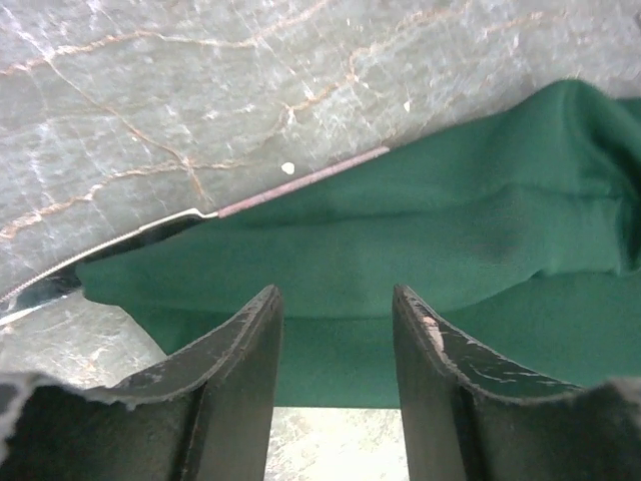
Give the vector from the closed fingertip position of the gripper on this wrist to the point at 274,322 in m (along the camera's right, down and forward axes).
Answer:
(-0.019, 0.006, -0.016)

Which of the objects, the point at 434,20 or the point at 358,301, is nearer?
the point at 358,301

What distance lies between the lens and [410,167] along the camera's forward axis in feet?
0.83

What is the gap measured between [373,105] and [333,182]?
2.98 inches

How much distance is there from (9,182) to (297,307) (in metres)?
0.14

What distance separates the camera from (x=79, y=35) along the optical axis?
22.3cm

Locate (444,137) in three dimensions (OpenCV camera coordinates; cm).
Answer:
(7.9, -6.5, 27.3)

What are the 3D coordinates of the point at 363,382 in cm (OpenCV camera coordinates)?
(2.4, 8.0, 24.4)

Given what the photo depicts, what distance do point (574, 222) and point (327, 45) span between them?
0.19m

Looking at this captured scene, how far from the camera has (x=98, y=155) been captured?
0.22 meters

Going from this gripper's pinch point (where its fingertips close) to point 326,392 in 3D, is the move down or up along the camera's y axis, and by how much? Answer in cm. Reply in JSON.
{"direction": "down", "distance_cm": 6.4}

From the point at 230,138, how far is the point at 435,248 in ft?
0.42

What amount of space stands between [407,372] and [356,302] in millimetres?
98

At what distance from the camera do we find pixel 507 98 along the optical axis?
1.076 feet

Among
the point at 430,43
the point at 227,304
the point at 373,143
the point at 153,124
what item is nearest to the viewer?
the point at 227,304

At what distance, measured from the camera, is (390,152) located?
258mm

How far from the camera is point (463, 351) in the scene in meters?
0.09

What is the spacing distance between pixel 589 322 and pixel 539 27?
0.799 ft

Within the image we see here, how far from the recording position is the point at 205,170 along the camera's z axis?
0.781 feet

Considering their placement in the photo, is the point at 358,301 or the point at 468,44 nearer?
the point at 358,301

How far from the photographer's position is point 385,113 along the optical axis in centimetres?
28.5

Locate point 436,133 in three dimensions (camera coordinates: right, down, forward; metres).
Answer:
(0.075, -0.069, 0.276)

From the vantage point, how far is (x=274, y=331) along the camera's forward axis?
13.3 centimetres

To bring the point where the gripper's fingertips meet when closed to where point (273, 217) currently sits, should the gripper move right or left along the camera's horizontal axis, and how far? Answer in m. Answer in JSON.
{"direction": "left", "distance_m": 0.029}

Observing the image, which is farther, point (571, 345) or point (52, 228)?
point (571, 345)

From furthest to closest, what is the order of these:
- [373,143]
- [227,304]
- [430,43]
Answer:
[430,43]
[373,143]
[227,304]

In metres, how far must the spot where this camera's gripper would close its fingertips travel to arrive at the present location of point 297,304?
0.06
